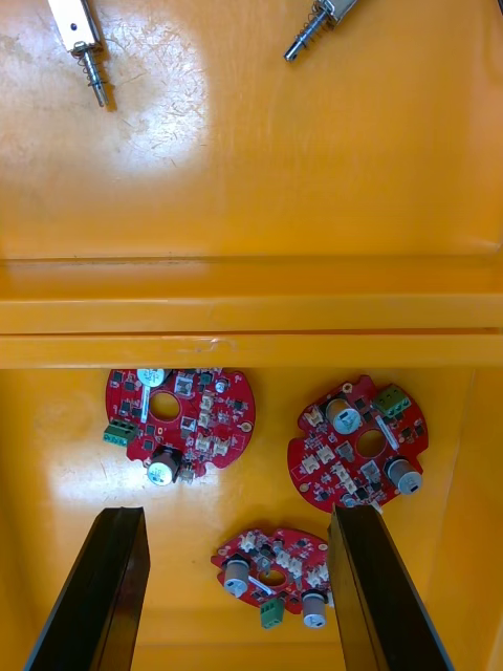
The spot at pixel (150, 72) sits 19.5 cm from the camera.
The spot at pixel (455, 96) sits 19.9 cm from the camera.
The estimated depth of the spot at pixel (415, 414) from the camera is 25.5 cm.
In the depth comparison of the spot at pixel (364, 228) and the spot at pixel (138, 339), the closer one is the spot at pixel (138, 339).
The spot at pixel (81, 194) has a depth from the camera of 21.3 cm.
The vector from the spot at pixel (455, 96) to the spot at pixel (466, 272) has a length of 8.7 cm.
